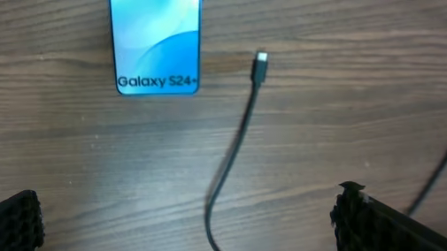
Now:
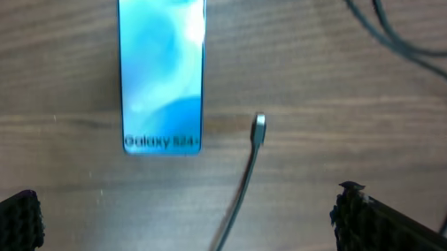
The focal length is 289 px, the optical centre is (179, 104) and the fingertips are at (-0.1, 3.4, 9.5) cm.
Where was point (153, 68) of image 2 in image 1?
[146, 2]
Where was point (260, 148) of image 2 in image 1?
[261, 88]
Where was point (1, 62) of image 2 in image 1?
out of view
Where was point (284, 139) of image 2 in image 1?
[286, 77]
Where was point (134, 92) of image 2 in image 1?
[126, 28]
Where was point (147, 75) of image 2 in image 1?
[140, 11]
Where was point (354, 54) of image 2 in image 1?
out of view
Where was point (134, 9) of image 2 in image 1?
out of view
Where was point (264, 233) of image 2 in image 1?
[263, 175]
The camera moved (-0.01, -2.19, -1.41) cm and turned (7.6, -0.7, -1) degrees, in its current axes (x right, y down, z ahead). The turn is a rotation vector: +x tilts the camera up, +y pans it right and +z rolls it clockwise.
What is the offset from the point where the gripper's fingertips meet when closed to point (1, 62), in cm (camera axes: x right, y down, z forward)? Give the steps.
Match in image 1: out of view, so can't triangulate
Depth ≈ 25.9 cm
Right of the camera ≈ -16.2 cm
Down from the camera ≈ -3.9 cm
From the fingertips = (right, down, depth) − fingertips = (-16.2, -3.9, 25.9) − (-0.1, 3.4, 9.5) = (-16.1, -7.3, 16.4) cm
Is that point where the fingertips would close? no
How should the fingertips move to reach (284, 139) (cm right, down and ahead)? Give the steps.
Match in image 1: (286, 77)
Lens distortion: small
Corrected for the turn = (286, 77) rotated by (-7.6, 0.7, 1) degrees = (290, 117)
Parallax in y = 117 − 139 = -22 px
Pixels from centre = 117 − 104 = 13 px
Depth = (focal length × move down − pixels from centre × move ahead) ÷ parallax = (289 × (-2.19) − 13 × (-1.41)) ÷ (-22) = (-632.91 − (-18.33)) ÷ (-22) = -614.58 ÷ (-22) = 27.9 cm
Right of the camera = (x − centre x) × depth ÷ focal length = (284 − 179) × 27.9 ÷ 289 = 10.1 cm
Down from the camera = (y − centre y) × depth ÷ focal length = (139 − 104) × 27.9 ÷ 289 = 3.4 cm
From the fingertips = (right, down, depth) − fingertips = (10.1, 3.4, 27.9) − (-0.1, 3.4, 9.5) = (10.2, 0.0, 18.4) cm
Is that point where the fingertips would close? no
